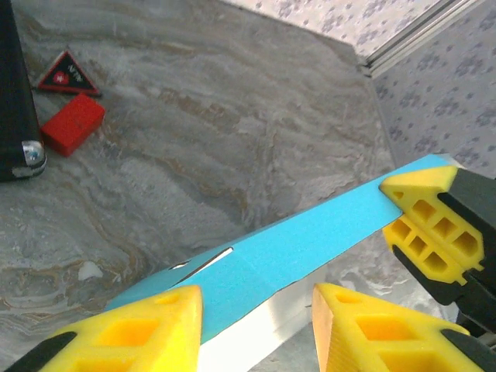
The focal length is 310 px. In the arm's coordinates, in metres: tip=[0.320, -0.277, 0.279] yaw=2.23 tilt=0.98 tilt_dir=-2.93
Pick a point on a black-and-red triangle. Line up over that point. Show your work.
Black-and-red triangle: pixel (67, 74)
Where the gripper would land: (244, 301)
Error right in the picture ≈ -0.093 m
Error up in the picture ≈ 0.246 m
Picture right, in the arm's axes = (cos(yaw), sin(yaw)) = (cos(2.23), sin(2.23)) = (-0.612, 0.790)
Picture up, in the arm's axes = (-sin(yaw), cos(yaw)) = (-0.790, -0.612)
Move = error right × picture right + error up × picture up = -0.093 × (-0.612, 0.790) + 0.246 × (-0.790, -0.612) = (-0.137, -0.224) m
New position = tip + move = (0.320, -0.277) + (-0.137, -0.224) = (0.183, -0.501) m
Length of the move = √((-0.137)² + (-0.224)²) = 0.263 m
Already lined up (within 0.02 m)? 0.263 ≥ 0.02, so no
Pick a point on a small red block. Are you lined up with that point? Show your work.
Small red block: pixel (72, 125)
Where the gripper would land: (244, 301)
Error right in the picture ≈ -0.072 m
Error up in the picture ≈ 0.173 m
Picture right, in the arm's axes = (cos(yaw), sin(yaw)) = (cos(2.23), sin(2.23)) = (-0.612, 0.790)
Picture up, in the arm's axes = (-sin(yaw), cos(yaw)) = (-0.790, -0.612)
Move = error right × picture right + error up × picture up = -0.072 × (-0.612, 0.790) + 0.173 × (-0.790, -0.612) = (-0.093, -0.163) m
New position = tip + move = (0.320, -0.277) + (-0.093, -0.163) = (0.227, -0.440) m
Length of the move = √((-0.093)² + (-0.163)²) = 0.188 m
Lined up (within 0.02 m)? 0.188 ≥ 0.02, so no
